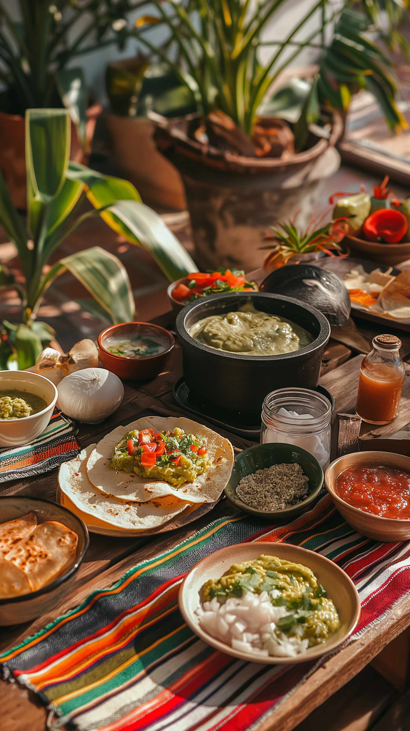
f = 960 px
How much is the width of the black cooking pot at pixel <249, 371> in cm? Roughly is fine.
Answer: The black cooking pot at pixel <249, 371>: about 18 cm.
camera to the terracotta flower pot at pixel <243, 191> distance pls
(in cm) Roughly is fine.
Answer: Its depth is about 231 cm.
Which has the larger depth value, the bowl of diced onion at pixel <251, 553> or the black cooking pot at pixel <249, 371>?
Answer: It would be the black cooking pot.
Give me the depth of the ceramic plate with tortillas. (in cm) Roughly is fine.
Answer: I'd say 109 cm.
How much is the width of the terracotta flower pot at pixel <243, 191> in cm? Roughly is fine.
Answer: roughly 34 cm
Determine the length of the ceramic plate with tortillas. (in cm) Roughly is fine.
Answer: Roughly 20 cm at its longest.
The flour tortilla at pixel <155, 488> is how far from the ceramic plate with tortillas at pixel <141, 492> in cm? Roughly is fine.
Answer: Just about 2 cm.
